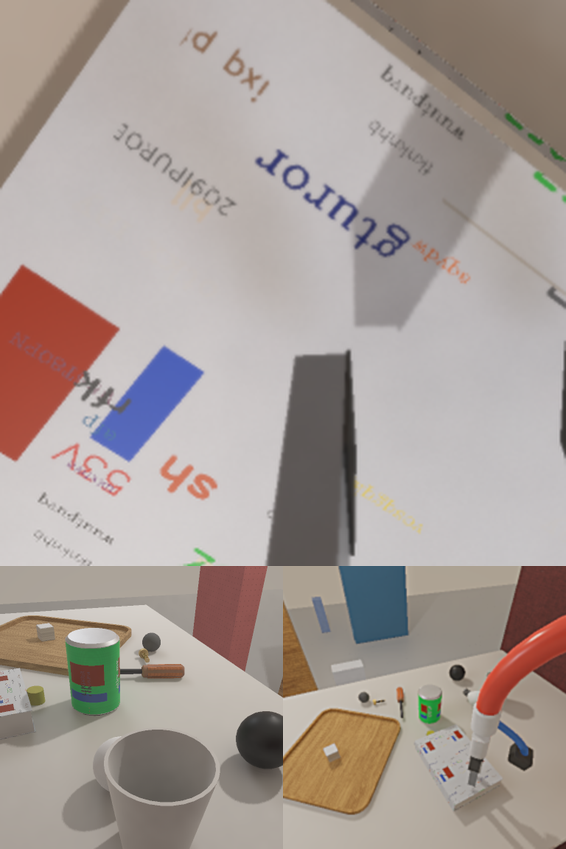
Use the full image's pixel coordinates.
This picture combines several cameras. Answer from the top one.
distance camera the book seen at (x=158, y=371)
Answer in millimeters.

Its depth is about 139 mm.

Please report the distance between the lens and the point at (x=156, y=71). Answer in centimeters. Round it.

Approximately 12 cm.

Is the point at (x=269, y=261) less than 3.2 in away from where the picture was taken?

no

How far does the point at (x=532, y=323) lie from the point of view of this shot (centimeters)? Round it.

That's 13 cm.

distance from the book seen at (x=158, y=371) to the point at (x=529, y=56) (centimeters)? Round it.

approx 8 cm

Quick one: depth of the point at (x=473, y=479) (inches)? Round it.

Estimated at 6 in.

